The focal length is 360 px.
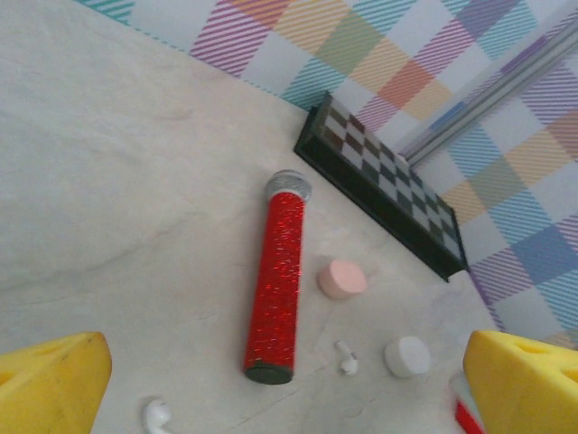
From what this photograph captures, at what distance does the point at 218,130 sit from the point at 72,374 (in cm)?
38.5

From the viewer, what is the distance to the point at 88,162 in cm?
29.3

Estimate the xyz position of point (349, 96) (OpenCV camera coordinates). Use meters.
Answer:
(0.125, -0.231, 0.670)

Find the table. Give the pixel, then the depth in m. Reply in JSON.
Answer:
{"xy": [289, 397], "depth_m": 0.291}

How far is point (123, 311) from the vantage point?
245 mm

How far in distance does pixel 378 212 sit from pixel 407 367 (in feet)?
0.825

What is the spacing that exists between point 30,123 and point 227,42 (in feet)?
1.040

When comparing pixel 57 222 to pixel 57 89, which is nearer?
pixel 57 222

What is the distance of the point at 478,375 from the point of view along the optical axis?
0.082 meters

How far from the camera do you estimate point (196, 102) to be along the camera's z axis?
17.18 inches

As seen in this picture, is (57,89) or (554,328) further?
(554,328)

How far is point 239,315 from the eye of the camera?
30.5cm

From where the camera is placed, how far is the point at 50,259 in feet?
0.767

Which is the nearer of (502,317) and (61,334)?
(61,334)

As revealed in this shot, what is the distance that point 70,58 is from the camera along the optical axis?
34.5 centimetres

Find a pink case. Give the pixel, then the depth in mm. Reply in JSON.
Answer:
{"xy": [342, 279], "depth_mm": 383}

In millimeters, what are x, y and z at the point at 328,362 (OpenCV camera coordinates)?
(43, 138, 340)

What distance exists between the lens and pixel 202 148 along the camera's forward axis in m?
0.395

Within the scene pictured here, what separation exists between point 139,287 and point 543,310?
730 millimetres
